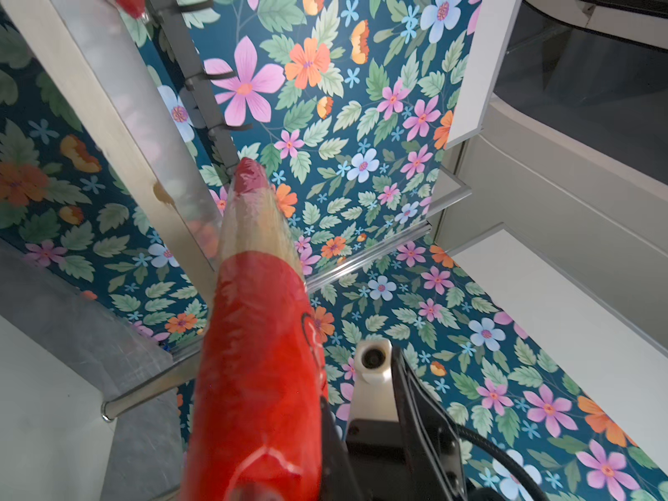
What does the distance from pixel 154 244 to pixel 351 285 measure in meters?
0.588

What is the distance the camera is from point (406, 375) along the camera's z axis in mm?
184

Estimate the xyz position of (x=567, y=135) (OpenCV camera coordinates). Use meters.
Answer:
(1.251, -0.583, 1.677)

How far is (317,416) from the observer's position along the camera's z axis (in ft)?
0.235

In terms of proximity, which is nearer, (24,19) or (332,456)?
(332,456)

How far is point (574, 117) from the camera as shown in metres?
1.775

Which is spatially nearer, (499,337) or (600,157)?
(499,337)

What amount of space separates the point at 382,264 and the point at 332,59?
61.8cm

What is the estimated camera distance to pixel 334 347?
0.826 metres

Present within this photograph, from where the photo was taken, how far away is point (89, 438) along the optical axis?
34.1cm

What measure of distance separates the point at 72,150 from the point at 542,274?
120.6cm

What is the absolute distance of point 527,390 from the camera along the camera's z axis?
73.2 cm

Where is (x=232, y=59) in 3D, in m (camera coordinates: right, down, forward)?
(-0.162, -0.282, 0.428)

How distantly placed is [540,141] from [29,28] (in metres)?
2.112

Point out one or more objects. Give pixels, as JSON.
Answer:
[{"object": "pack", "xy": [258, 347]}]

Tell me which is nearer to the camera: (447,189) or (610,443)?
(610,443)

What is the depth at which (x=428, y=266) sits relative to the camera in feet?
3.128

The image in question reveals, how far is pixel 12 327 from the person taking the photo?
0.298 meters
